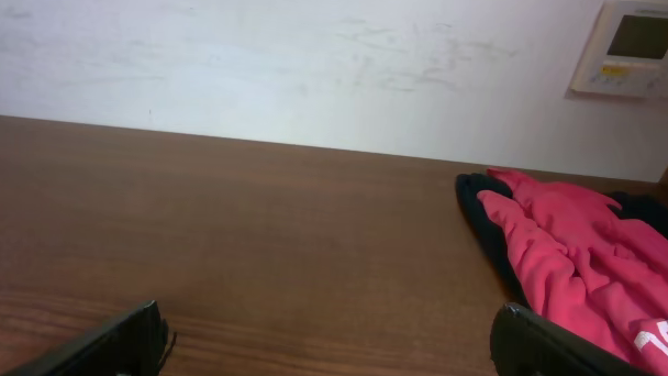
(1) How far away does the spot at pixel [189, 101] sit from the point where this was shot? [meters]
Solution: 0.600 m or so.
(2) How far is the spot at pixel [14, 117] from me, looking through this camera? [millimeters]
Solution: 627 mm or so.
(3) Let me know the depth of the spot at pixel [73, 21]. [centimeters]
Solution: About 54.7 cm.
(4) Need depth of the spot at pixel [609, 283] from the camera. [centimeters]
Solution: Roughly 32.6 cm from the viewpoint.
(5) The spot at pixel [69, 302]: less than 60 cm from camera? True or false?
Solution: true
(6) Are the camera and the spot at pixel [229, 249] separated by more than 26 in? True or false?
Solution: false
